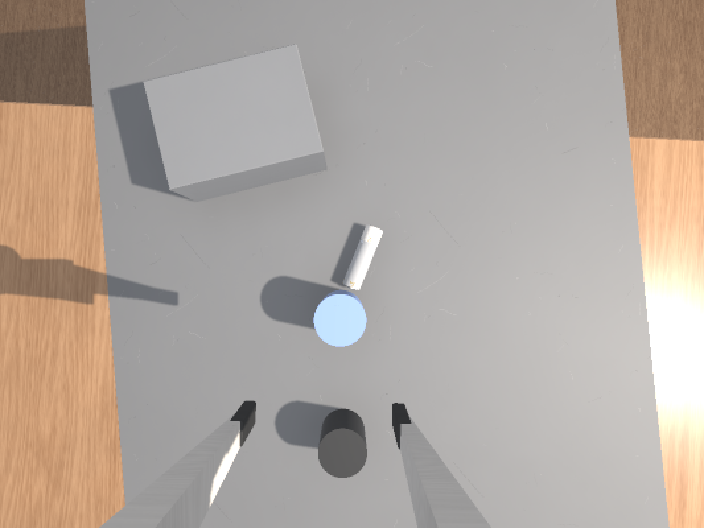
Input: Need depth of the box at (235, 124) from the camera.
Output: 25.1 cm.
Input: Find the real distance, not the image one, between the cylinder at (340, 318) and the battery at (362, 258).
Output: 5.5 cm.
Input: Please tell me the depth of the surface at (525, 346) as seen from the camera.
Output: 30.3 cm.
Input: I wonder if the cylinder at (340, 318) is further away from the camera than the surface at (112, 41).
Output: No.
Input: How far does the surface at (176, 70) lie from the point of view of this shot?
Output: 30.0 cm.
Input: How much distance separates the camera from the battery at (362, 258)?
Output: 28.7 cm.
